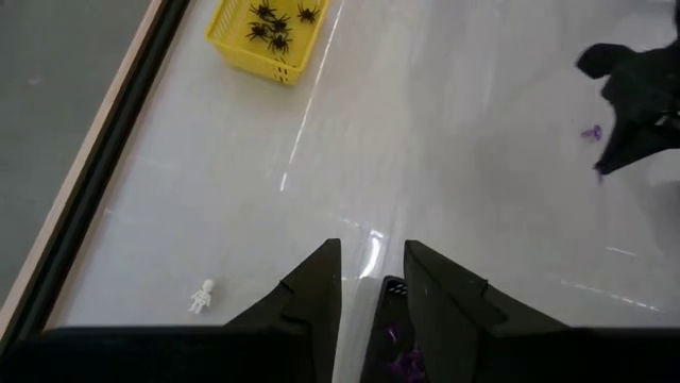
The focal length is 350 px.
The direct distance between the surface at (200, 201) and the little white skeleton near (202, 295) works out to 4 inches.
The camera sees the surface at (96, 22) at a depth of 51 inches.
The little white skeleton near (202, 295) is at a depth of 14 inches.
In camera coordinates, the surface at (137, 100) has a depth of 15 inches.
As for the surface at (201, 67) and the surface at (152, 304), the farther away is the surface at (201, 67).
Along the camera's viewing axis, the surface at (177, 216) is 15 inches out.
